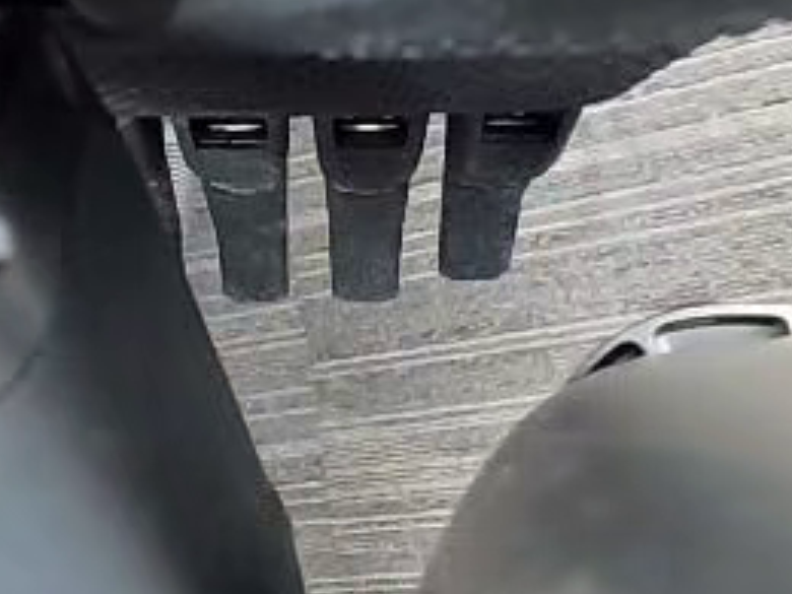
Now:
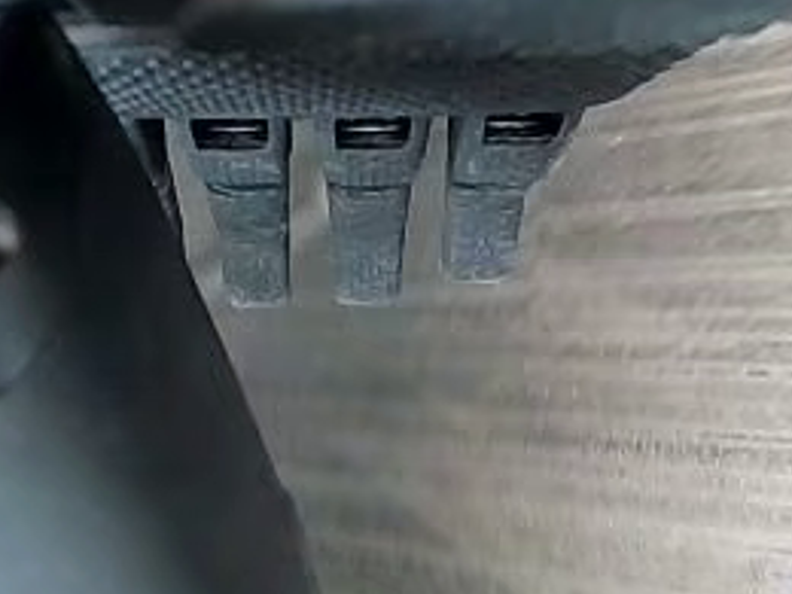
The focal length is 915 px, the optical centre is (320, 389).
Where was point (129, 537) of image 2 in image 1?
on the gripper
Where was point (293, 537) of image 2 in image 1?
on the gripper
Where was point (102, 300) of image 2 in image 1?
on the gripper
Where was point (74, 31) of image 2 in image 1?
on the gripper
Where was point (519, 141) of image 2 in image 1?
on the gripper
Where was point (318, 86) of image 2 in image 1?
on the gripper
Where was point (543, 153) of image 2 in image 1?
on the gripper
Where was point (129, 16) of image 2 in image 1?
on the gripper
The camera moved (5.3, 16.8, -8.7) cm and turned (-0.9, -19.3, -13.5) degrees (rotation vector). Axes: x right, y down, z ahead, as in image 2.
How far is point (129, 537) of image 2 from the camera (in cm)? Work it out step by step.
Same point in image 1: it moves with the camera, so can't triangulate
Estimated depth ~ 5.6 cm
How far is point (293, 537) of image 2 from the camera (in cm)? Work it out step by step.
Same point in image 1: it moves with the camera, so can't triangulate
Estimated depth ~ 7.2 cm
